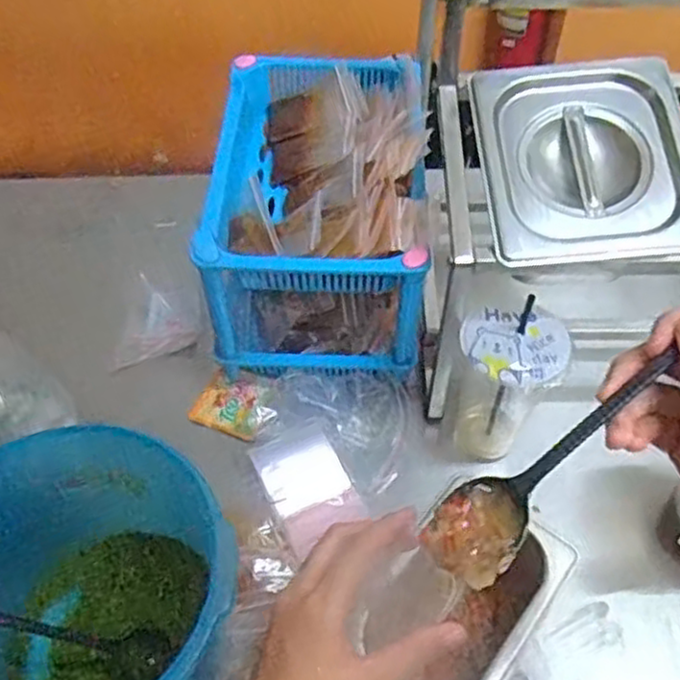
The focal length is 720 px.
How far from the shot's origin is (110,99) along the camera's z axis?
208.0 centimetres

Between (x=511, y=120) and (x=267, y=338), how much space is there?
1.097ft

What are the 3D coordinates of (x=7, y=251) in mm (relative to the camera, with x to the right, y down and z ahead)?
(-388, -104, 834)

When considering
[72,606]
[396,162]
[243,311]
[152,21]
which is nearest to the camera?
[72,606]

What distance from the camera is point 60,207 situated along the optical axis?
3.034 ft

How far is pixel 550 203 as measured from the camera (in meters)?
0.55

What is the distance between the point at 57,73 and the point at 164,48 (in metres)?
0.32

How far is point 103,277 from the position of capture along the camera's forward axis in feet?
2.63

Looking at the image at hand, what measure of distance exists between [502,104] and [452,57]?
2.53 inches

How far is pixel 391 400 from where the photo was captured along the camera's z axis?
0.70 metres

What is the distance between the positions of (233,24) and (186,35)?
144mm

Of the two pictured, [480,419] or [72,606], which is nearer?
[72,606]

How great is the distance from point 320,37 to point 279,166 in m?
1.33

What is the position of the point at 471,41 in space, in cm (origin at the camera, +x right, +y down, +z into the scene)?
(29.7, -67.6, 162.2)

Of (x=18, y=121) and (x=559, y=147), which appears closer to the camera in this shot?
(x=559, y=147)

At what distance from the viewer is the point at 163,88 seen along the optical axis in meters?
2.07

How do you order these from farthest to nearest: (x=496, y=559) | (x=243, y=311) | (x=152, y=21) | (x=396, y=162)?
(x=152, y=21)
(x=243, y=311)
(x=396, y=162)
(x=496, y=559)

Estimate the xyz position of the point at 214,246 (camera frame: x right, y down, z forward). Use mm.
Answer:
(-104, -78, 597)

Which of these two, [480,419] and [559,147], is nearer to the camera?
[559,147]

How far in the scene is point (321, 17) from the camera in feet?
6.09

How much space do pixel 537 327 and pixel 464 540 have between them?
28.8 cm

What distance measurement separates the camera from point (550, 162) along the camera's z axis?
1.867ft

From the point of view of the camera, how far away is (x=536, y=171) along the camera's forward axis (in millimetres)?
562
